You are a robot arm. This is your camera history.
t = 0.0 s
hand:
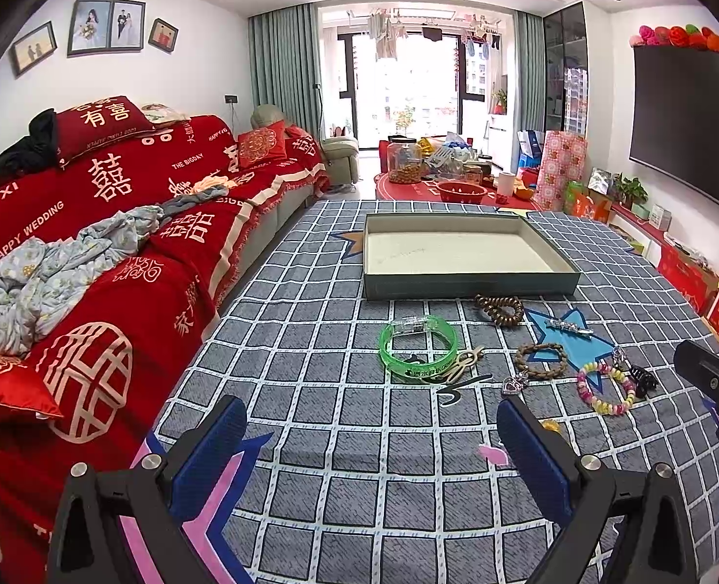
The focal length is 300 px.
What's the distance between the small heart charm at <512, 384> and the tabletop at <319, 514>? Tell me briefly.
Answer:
Best guess: 7.5 inches.
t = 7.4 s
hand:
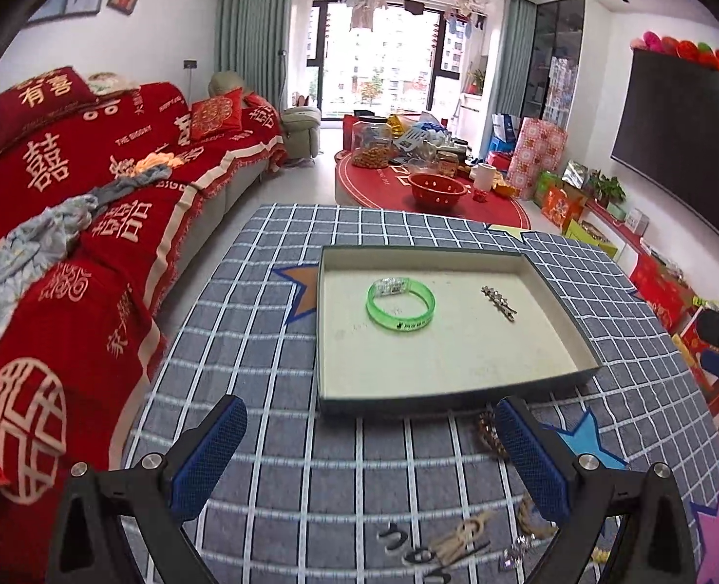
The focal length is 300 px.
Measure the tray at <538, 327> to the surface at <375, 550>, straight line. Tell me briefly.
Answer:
Somewhere around 11.9 inches.
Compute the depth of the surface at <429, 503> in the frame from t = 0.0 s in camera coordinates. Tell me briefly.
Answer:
6.2 inches or so.
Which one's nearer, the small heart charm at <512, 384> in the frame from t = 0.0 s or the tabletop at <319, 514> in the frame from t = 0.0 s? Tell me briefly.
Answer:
Looks like the tabletop.
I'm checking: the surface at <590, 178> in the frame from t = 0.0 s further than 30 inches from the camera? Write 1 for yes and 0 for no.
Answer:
1
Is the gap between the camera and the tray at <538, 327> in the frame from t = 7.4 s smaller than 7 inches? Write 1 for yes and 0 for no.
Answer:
0
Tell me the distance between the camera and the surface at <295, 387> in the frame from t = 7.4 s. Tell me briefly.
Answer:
Somewhere near 9.9 inches.
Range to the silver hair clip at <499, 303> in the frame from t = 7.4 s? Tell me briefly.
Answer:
13.5 inches.
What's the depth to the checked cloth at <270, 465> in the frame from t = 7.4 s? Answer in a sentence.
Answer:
I'd say 7.6 inches.
